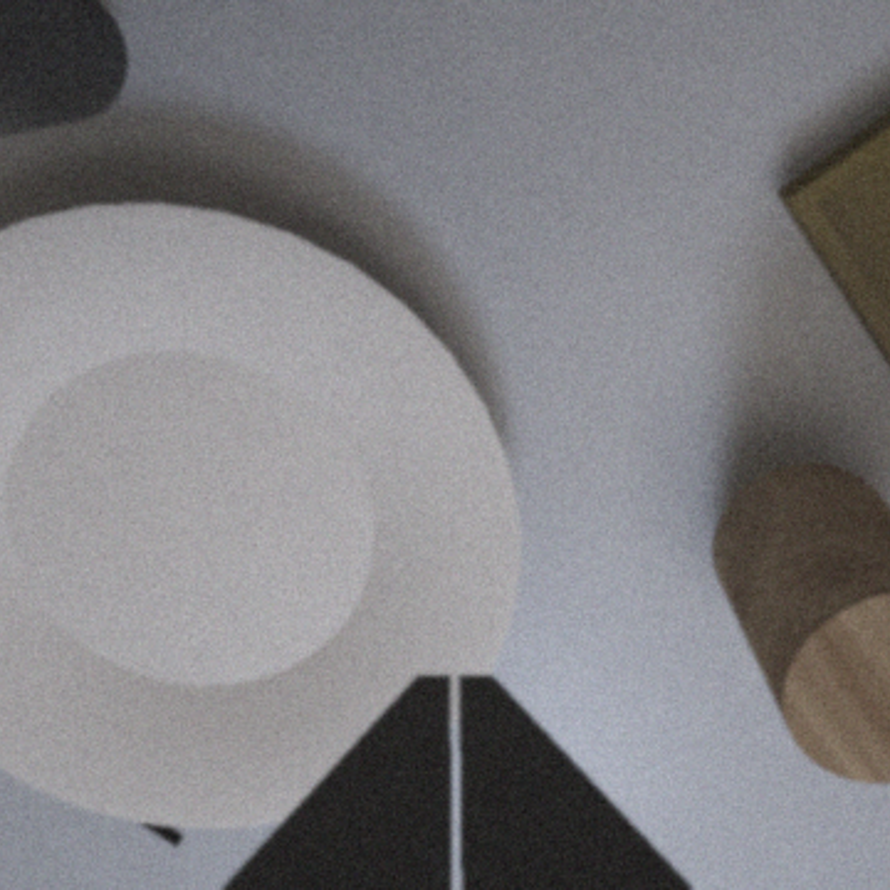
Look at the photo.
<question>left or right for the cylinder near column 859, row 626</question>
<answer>Right, judging by the image.</answer>
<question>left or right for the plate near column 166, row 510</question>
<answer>Left, judging by the image.</answer>
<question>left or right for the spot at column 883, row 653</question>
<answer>Right, judging by the image.</answer>
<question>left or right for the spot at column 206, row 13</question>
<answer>Left, judging by the image.</answer>
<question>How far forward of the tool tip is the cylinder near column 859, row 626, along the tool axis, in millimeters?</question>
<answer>It's 68 millimeters.</answer>
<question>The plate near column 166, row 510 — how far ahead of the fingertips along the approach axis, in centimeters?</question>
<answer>Roughly 12.9 centimeters.</answer>
